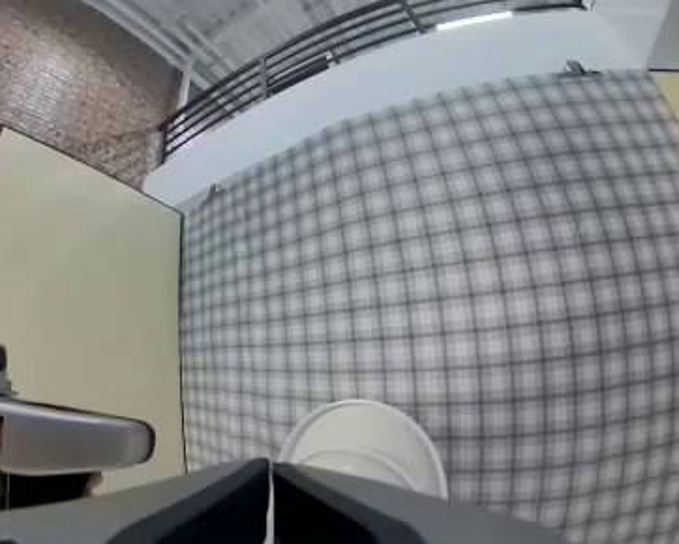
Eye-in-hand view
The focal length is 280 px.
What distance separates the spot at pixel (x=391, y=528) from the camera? 0.055 meters
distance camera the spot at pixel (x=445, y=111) 0.597 meters
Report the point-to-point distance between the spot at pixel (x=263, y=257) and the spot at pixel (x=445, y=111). 0.522 meters
